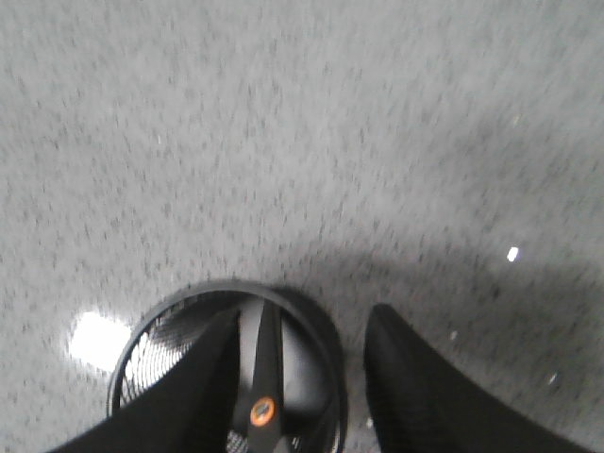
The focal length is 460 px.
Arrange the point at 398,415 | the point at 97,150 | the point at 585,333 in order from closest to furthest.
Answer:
the point at 398,415, the point at 585,333, the point at 97,150

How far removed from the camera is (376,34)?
293 mm

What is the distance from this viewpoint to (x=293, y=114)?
0.289m

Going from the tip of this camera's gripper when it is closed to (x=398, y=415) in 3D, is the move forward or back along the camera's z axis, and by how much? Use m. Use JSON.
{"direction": "back", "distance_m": 0.029}

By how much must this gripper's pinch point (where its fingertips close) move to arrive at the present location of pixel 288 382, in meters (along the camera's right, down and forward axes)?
(-0.009, 0.049, 0.108)

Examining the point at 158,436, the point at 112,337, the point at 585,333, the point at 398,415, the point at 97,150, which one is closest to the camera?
the point at 158,436

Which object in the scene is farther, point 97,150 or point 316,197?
point 97,150

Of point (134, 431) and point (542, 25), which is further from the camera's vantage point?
point (542, 25)

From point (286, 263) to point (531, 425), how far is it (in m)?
0.211

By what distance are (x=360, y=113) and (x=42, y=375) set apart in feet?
0.807

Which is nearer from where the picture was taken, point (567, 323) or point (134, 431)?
point (134, 431)

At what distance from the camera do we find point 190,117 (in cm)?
29.6

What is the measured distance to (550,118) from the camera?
27.3 cm

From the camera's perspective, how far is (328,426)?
0.172m

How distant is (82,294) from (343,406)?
0.607 ft

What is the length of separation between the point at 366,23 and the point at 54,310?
26.2cm

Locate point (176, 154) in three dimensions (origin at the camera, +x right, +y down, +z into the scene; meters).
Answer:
(-0.081, -0.039, 0.292)

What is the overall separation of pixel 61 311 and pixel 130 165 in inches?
3.84

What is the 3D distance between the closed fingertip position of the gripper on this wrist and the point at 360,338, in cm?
15.2

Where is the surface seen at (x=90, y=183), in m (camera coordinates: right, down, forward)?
(-0.137, -0.021, 0.295)

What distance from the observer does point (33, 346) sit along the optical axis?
0.279 metres

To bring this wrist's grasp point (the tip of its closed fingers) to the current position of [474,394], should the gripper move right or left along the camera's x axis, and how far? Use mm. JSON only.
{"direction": "right", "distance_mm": 27}

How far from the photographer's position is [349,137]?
0.283 meters

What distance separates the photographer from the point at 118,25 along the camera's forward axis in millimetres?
312

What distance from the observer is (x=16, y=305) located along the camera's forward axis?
0.934 ft

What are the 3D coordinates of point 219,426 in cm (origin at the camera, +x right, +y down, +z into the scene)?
(-1.6, 4.0, 8.9)

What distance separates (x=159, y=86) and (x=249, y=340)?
17.9cm
